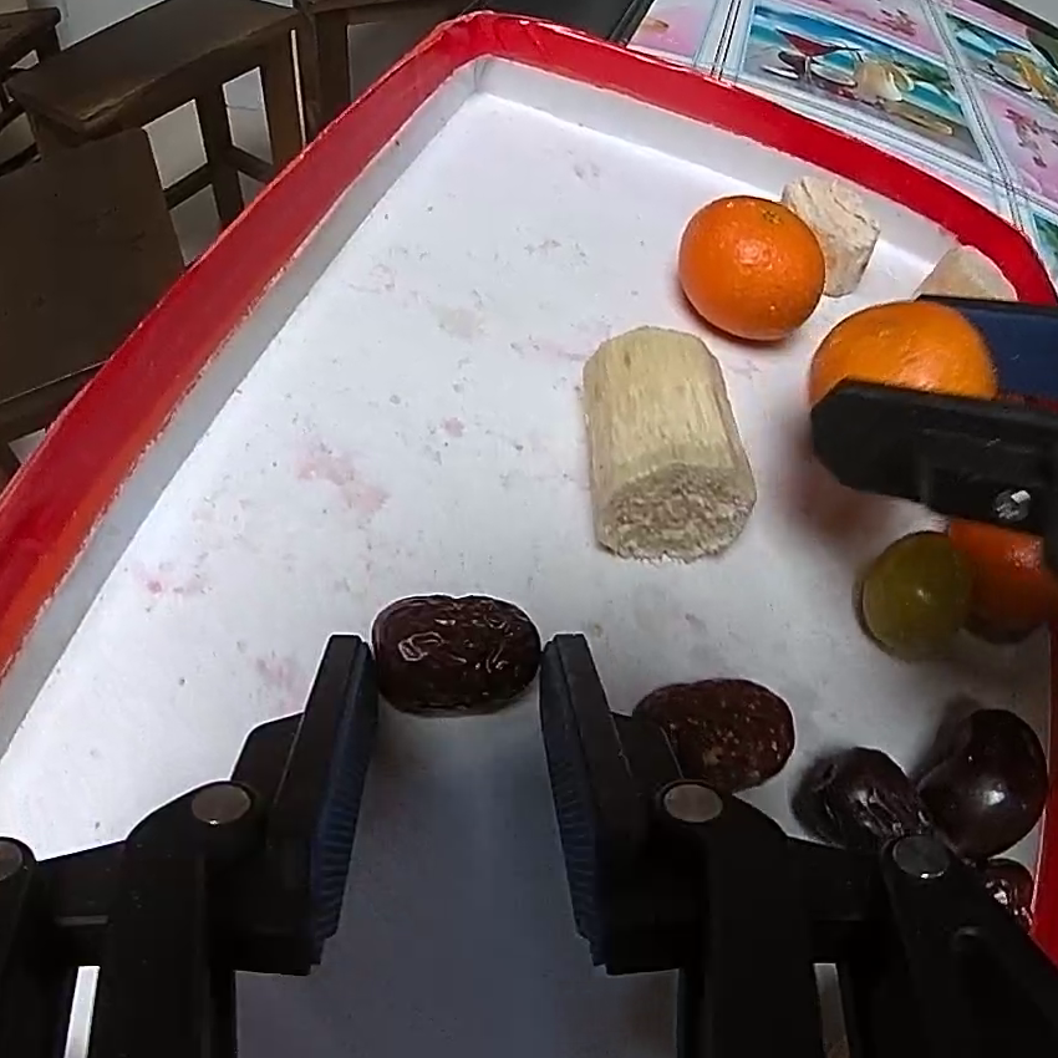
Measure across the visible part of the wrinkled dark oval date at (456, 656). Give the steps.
True span ~ 1.9 cm
Edges: (456, 598), (456, 711)
Span in pixels = 711 - 598 = 113 px
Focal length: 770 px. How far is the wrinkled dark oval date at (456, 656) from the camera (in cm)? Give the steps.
Depth = focal length * true span / span in pixels = 770 * 1.9 / 113 = 12.9 cm
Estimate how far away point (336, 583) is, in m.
0.142
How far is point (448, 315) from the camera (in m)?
0.182
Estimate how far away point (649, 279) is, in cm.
19.4
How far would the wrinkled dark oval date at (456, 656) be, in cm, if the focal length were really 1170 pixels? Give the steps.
Depth = focal length * true span / span in pixels = 1170 * 1.9 / 113 = 19.7 cm
